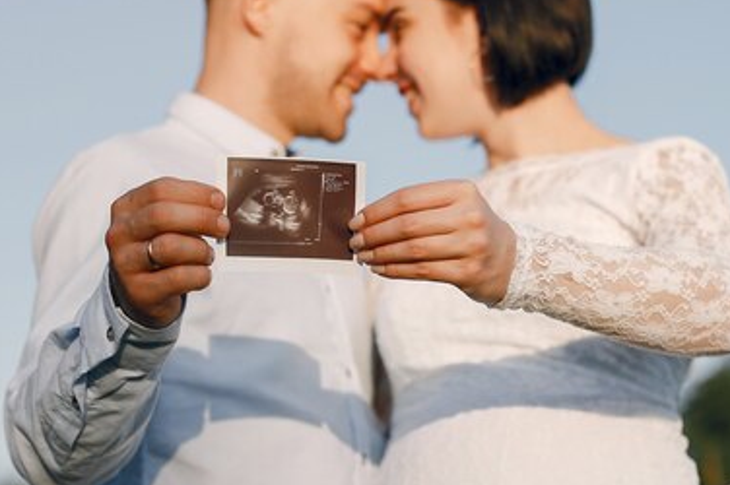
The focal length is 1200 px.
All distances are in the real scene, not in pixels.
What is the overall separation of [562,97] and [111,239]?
6.01 feet

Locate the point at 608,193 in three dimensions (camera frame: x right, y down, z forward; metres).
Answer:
(0.64, -0.13, 3.13)

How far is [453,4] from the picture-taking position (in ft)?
12.2

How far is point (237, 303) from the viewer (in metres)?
3.27

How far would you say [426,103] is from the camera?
3.77m

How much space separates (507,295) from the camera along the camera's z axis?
7.64 feet

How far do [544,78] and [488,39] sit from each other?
21cm

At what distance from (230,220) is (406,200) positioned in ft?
1.19

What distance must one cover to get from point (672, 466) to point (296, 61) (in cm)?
192

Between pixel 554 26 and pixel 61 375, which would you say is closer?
pixel 61 375

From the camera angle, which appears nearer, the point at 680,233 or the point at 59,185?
the point at 680,233

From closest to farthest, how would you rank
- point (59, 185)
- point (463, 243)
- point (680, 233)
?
point (463, 243) → point (680, 233) → point (59, 185)

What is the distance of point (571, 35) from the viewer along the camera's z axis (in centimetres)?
361

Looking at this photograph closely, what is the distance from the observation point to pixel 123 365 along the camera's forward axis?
8.00ft

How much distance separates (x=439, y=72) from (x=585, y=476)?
4.66ft

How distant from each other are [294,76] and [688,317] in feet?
6.54

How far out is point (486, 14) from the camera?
3585mm

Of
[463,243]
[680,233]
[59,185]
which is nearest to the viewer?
[463,243]

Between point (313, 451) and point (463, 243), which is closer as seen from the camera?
point (463, 243)

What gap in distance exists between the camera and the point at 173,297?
2330mm

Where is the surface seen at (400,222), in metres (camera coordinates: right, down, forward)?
(0.07, -0.04, 2.20)

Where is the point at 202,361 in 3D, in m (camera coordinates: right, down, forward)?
(-0.42, 0.31, 3.17)

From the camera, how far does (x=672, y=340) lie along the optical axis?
251cm
